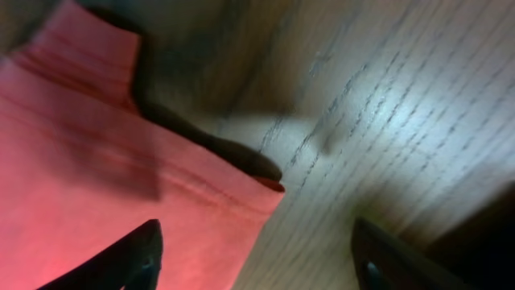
* **the red fabric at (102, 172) horizontal offset from tool tip:** Left: 6.9 centimeters
* **the red fabric camera range:** 11.7 centimeters
